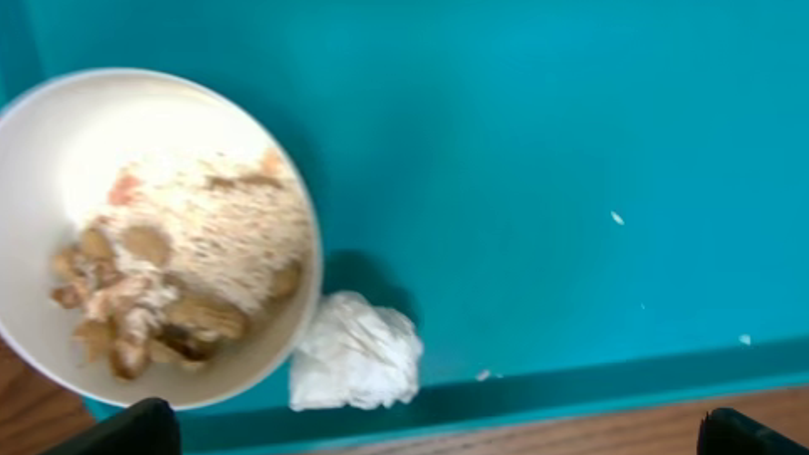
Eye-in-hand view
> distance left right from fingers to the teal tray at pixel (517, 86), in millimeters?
Right: 32 mm.
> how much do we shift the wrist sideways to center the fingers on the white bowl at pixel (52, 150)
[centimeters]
Left: 13.9 cm.
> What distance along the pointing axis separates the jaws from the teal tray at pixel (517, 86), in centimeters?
15.7 cm.
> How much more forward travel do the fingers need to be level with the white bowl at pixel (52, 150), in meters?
0.117 m.
